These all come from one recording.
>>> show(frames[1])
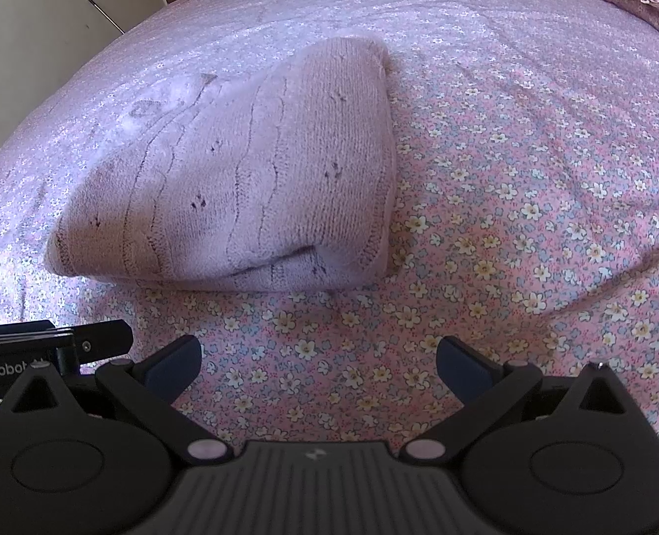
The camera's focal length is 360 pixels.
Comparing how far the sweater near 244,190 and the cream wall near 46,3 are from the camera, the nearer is the sweater.
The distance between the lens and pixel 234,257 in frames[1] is 0.180m.
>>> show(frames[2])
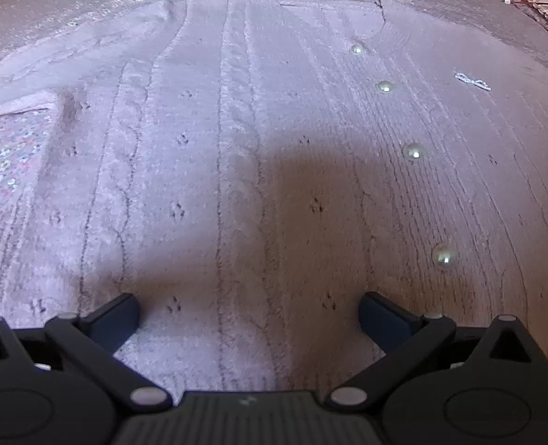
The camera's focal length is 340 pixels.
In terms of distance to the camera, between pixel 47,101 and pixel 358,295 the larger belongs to pixel 47,101.
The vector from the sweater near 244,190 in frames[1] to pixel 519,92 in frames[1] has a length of 0.274m.
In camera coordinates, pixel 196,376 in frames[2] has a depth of 0.127m.
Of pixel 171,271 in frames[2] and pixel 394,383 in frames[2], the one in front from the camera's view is pixel 394,383 in frames[2].
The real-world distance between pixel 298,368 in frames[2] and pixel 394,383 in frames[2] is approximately 0.073m.
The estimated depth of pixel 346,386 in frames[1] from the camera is 0.180m.
